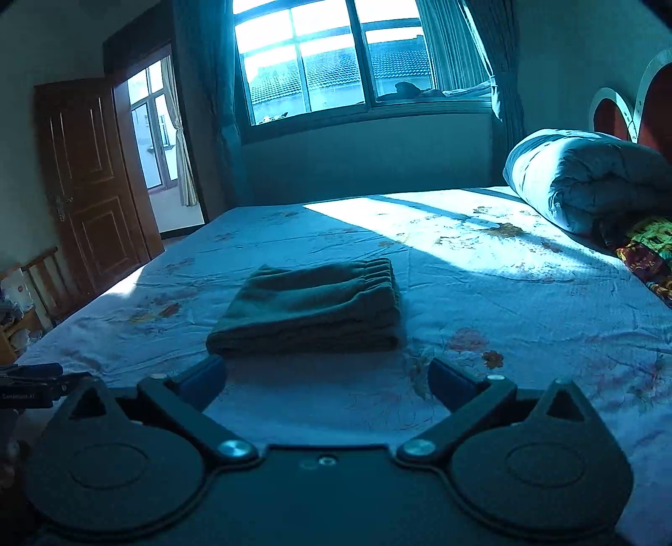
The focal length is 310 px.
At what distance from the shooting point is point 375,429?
0.994ft

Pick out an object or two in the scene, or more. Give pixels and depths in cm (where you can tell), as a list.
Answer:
- wooden door (88,185): 177.4 cm
- window (336,63)

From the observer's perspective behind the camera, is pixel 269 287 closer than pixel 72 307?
Yes

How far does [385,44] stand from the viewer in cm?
230.3

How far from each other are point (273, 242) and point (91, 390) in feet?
2.967

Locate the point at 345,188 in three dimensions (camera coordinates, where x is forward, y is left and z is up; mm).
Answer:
(1785, -94, 579)

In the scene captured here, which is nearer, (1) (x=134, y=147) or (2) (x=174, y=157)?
(1) (x=134, y=147)

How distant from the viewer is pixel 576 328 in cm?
35.5

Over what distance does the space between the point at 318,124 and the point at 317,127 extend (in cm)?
2.4

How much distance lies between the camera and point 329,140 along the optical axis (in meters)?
1.713

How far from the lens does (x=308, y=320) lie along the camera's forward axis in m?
0.438

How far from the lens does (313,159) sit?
5.802 ft

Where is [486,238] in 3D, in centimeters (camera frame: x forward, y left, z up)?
(69.6, -38.5, 11.8)

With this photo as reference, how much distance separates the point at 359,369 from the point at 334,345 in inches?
2.27

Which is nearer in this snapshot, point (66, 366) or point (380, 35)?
point (66, 366)

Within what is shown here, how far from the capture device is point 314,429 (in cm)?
31.2

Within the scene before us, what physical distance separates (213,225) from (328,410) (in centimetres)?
120.7

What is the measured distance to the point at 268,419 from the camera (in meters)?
0.331
